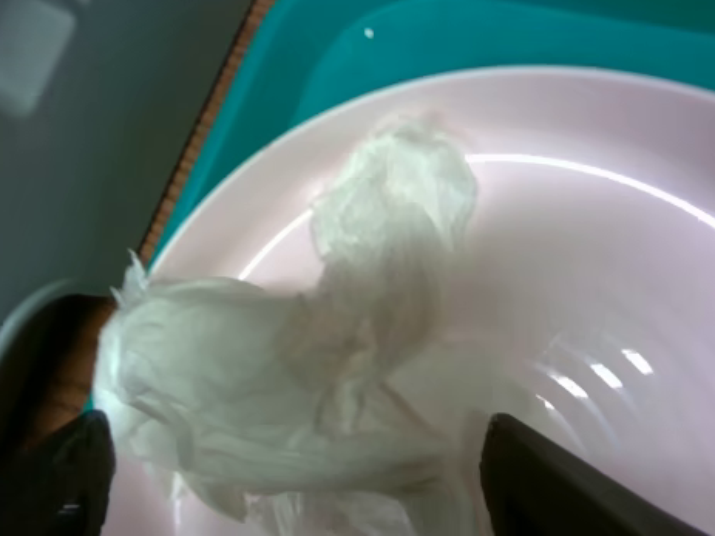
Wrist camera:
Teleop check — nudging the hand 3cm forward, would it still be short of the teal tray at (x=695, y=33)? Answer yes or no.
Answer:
yes
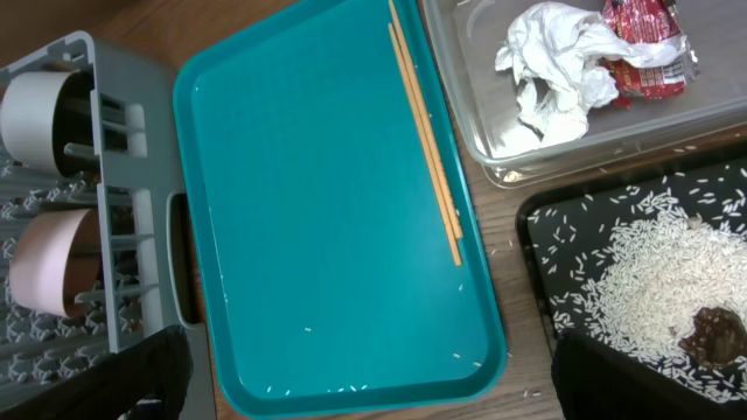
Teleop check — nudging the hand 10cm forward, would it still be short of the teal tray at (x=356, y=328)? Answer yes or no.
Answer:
yes
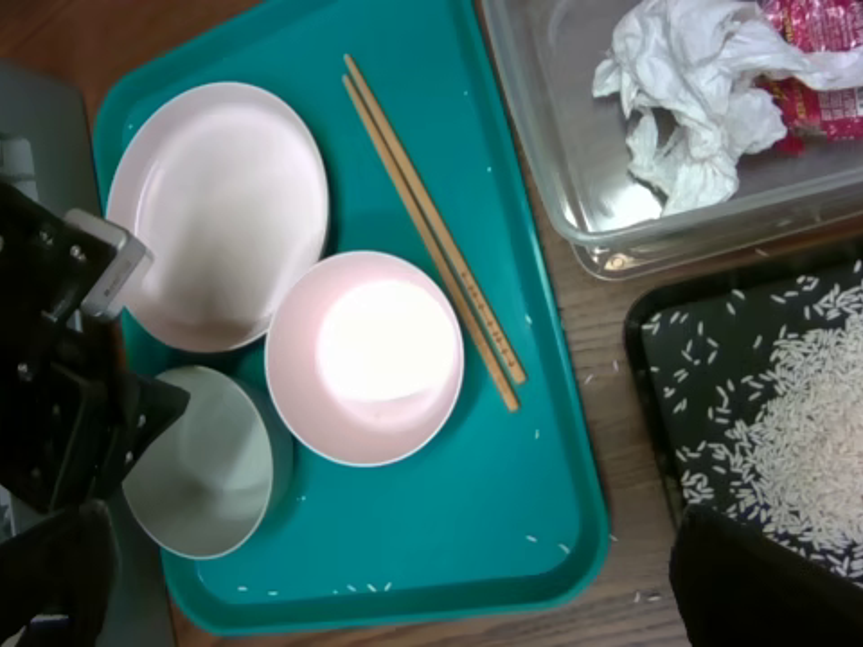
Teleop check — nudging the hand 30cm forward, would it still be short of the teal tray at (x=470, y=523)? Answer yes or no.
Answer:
no
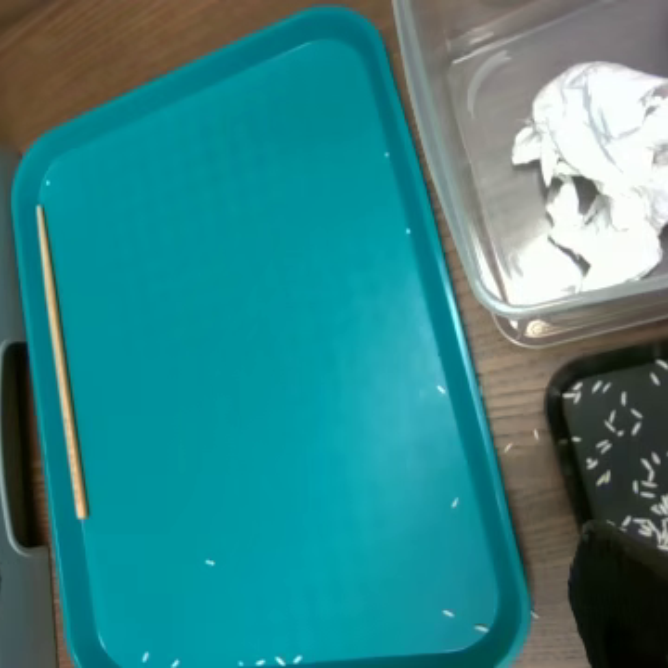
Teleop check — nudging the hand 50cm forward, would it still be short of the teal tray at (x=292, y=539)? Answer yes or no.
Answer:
no
